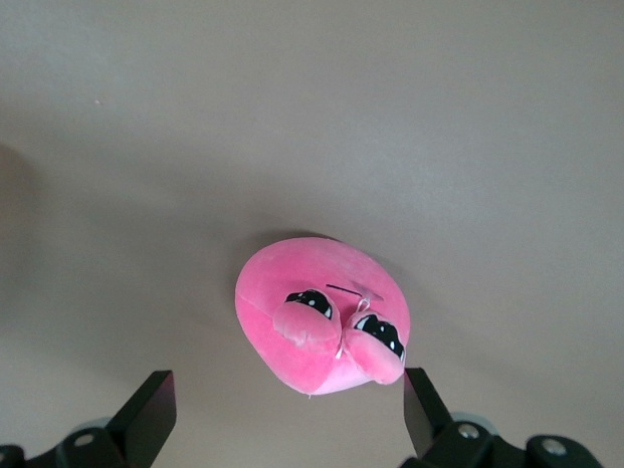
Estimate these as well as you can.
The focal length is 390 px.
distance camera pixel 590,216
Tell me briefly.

It's about 43.8 centimeters away.

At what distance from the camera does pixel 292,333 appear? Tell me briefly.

About 27.7 centimeters from the camera.

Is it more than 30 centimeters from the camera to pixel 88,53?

yep

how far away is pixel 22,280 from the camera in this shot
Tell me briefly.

That's 49.9 centimeters.

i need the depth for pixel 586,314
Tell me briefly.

I'd estimate 45.6 centimeters.

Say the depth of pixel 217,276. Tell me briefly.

About 48.1 centimeters.

